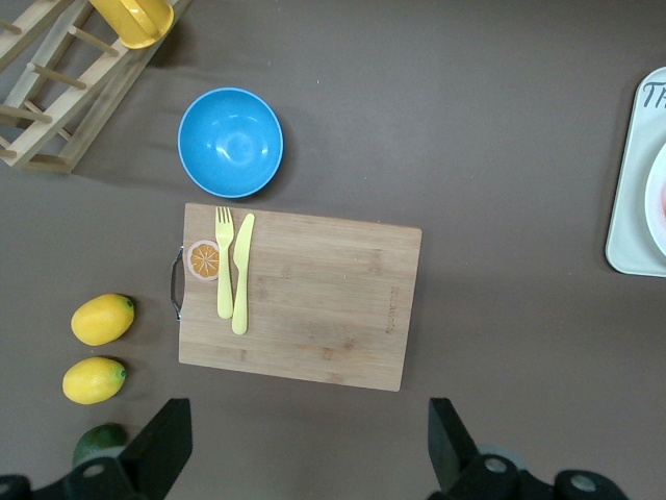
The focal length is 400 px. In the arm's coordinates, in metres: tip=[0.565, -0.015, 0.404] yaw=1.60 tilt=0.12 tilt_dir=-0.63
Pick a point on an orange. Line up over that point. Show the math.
Orange: at (202, 259)
Where the gripper would land: (350, 246)
Error right in the picture ≈ -0.209 m
Error up in the picture ≈ -0.016 m
Picture right, in the arm's axes = (cos(yaw), sin(yaw)) = (cos(1.60), sin(1.60)) = (-0.029, 1.000)
Picture up, in the arm's axes = (-sin(yaw), cos(yaw)) = (-1.000, -0.029)
Move = error right * picture right + error up * picture up = -0.209 * (-0.029, 1.000) + (-0.016) * (-1.000, -0.029) = (0.022, -0.209) m
Goal = tip + move = (0.565, -0.015) + (0.022, -0.209) = (0.587, -0.224) m
Length of the move = sqrt(0.022^2 + (-0.209)^2) = 0.210 m
Lined up to begin with (within 0.02 m)? 0.210 >= 0.02, so no
